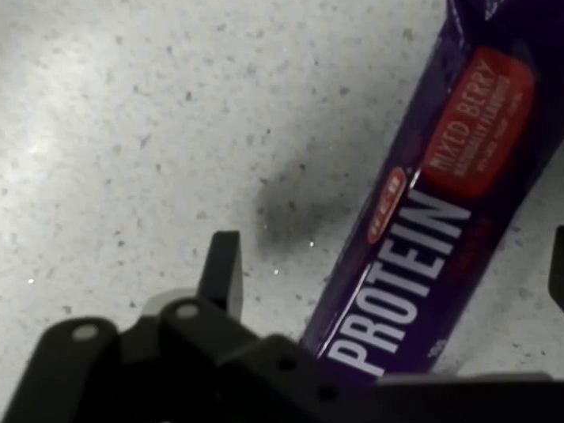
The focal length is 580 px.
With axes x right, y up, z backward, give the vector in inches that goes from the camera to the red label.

[1.9, 0.5, -5.6]

